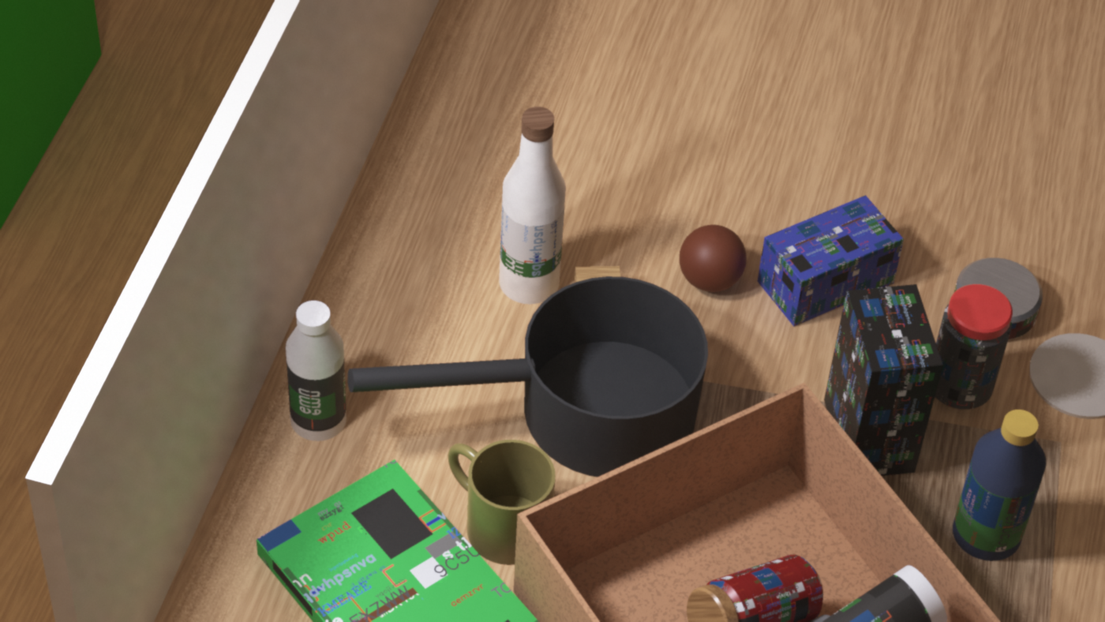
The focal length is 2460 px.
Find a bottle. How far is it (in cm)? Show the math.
Location: (1000, 488)
Edge pixels: (967, 474), (1036, 495)
Apparent span = √((1036 − 967)² + (495 − 474)²) = 72 px
True span ≈ 6.3 cm
Distance from the camera = focal length × true span ÷ apparent span = 2460 × 6.3 ÷ 72 = 215.2 cm
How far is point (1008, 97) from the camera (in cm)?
264.2
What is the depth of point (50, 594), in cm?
193.5
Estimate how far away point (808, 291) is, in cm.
238.9
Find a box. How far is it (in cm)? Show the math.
Location: (884, 376)
Edge pixels: (867, 459), (903, 285)
Apparent span = √((903 − 867)² + (459 − 285)²) = 178 px
True span ≈ 16.7 cm
Distance from the camera = focal length × true span ÷ apparent span = 2460 × 16.7 ÷ 178 = 230.8 cm
